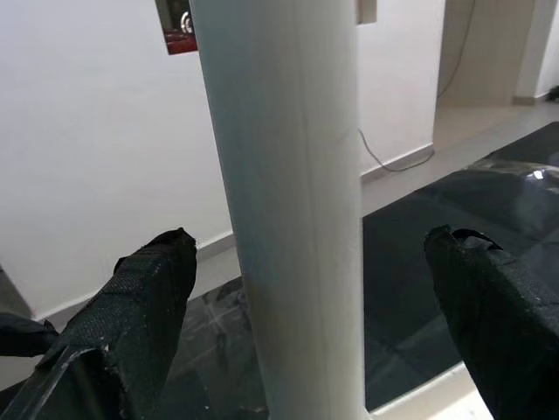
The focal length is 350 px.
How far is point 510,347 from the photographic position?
6.5 centimetres

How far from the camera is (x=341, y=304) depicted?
0.332 ft

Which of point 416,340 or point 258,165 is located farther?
point 416,340

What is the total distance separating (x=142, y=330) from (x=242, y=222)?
0.122 feet

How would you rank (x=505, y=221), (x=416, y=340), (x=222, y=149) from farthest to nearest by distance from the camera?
(x=505, y=221) → (x=416, y=340) → (x=222, y=149)

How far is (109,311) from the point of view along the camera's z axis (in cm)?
6.4

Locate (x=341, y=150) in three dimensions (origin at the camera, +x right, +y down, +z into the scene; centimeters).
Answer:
(1.4, -1.3, 8.3)

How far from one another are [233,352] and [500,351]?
10.03 inches

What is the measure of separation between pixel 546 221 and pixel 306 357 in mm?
422

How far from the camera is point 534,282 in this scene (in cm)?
7.0

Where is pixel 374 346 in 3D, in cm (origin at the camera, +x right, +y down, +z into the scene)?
(7.4, 10.9, 28.0)

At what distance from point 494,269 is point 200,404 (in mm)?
243

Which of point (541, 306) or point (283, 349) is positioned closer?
point (541, 306)

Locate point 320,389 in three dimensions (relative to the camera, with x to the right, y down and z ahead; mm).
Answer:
(13, 59, 114)

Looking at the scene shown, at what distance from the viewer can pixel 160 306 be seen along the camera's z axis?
7.6 cm

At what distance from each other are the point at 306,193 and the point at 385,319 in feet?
0.830

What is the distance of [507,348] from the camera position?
0.066 m

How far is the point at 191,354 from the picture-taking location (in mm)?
293

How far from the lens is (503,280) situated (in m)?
0.071

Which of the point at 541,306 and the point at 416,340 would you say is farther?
the point at 416,340

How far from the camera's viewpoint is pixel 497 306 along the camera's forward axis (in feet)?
0.226

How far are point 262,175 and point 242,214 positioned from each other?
15 mm

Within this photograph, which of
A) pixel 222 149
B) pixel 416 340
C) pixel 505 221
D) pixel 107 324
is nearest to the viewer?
pixel 107 324
